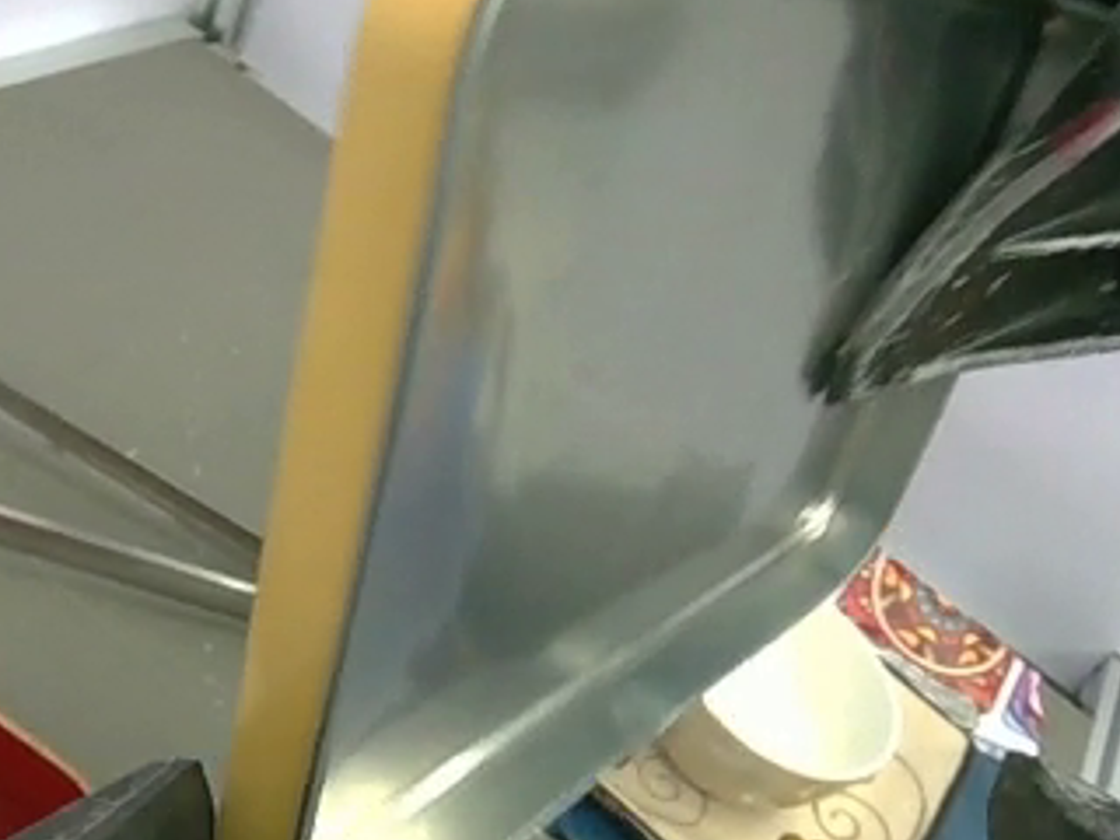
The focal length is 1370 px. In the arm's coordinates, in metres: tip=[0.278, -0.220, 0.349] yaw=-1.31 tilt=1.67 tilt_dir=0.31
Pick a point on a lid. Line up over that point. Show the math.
Lid: pixel (603, 372)
Going straight down, the gripper lands: below the picture
Gap right in the picture ≈ -0.007 m
Gap up in the picture ≈ 0.051 m
Picture right, in the arm's axes = (cos(yaw), sin(yaw)) = (cos(-1.31), sin(-1.31)) = (0.258, -0.966)
Picture up, in the arm's axes = (-sin(yaw), cos(yaw)) = (0.966, 0.258)
Move = gap right × picture right + gap up × picture up = -0.007 × (0.258, -0.966) + 0.051 × (0.966, 0.258) = (0.047, 0.020) m
Goal = tip + move = (0.278, -0.220) + (0.047, 0.020) = (0.325, -0.200) m
Distance to move = √(0.047² + 0.020²) = 0.051 m
Lined up to begin with (within 0.02 m)? 0.051 ≥ 0.02, so no
